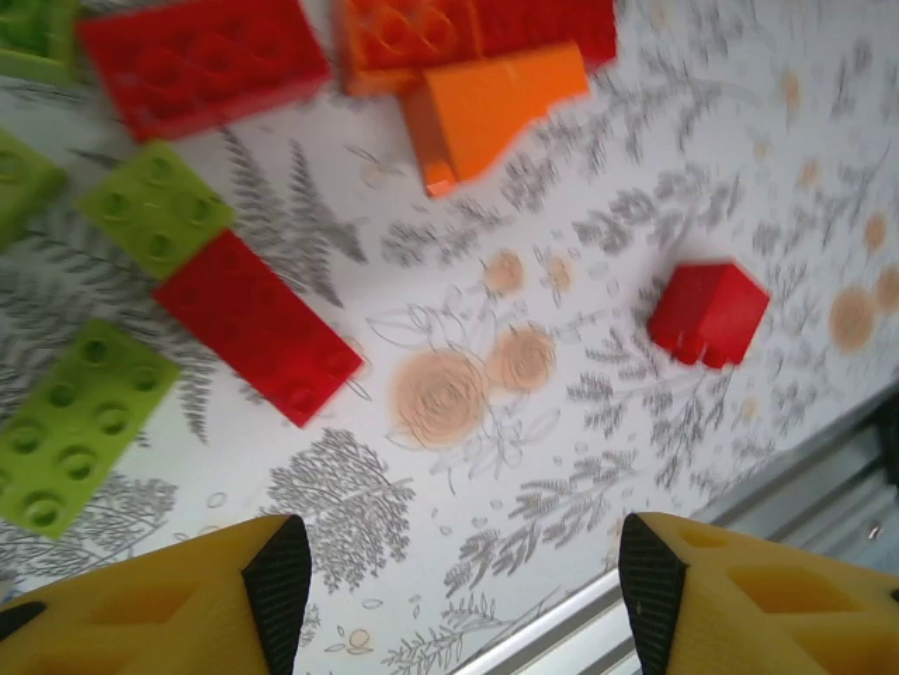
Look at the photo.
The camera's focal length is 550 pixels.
> If the wrist camera rolled 180 degrees about its lens axis, on which side of the red lego at column 710, row 310 would the lime brick at column 92, row 404 appear, right or left?
right
> If a portrait-mode effect kept the foreground crisp and blurred the background, which of the long green brick at column 33, row 182 or the red lego at column 710, row 310 would end up blurrier?
the red lego
> Is the lime brick at column 92, row 404's center x pixel coordinate less than the red lego at column 710, row 310's?
yes
> Which direction should the red lego at column 710, row 310 be pushed, toward the camera or away from the camera, so it ends up the same distance from the lens as the long green brick at column 33, row 182?
toward the camera
> Going by the picture, should the long green brick at column 33, row 182 be shifted left or right to make it less off-centre?
right
